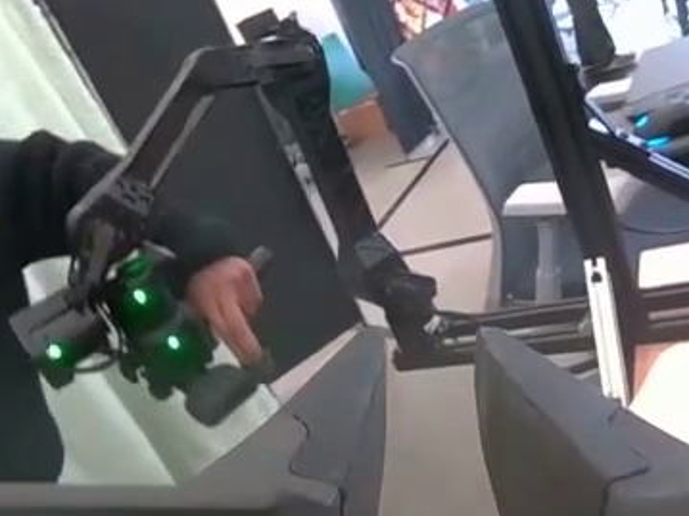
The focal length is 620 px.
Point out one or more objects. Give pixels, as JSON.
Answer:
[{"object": "controller", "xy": [135, 325]}]

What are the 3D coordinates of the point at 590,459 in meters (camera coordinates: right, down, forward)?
(0.025, 0.021, 0.063)

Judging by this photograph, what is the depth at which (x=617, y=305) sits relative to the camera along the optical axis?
23.53 inches

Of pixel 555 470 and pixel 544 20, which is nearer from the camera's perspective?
pixel 555 470

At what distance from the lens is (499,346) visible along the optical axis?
0.10 m

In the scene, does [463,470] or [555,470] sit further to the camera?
[463,470]

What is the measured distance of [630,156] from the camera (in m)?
0.53

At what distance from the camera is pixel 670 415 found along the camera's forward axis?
0.46m

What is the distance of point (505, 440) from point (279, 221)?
2378mm

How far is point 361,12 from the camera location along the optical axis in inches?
195.54

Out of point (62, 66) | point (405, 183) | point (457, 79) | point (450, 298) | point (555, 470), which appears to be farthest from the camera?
point (405, 183)

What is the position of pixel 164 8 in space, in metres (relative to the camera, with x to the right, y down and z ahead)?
(-0.627, -0.875, 2.192)

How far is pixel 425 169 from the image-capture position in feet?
14.80

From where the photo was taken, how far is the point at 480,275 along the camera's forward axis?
272.7 centimetres

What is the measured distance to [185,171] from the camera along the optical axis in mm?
2298

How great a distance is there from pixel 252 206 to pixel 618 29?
312.9cm

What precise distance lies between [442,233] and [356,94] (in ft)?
9.42

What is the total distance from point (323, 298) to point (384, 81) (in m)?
3.04
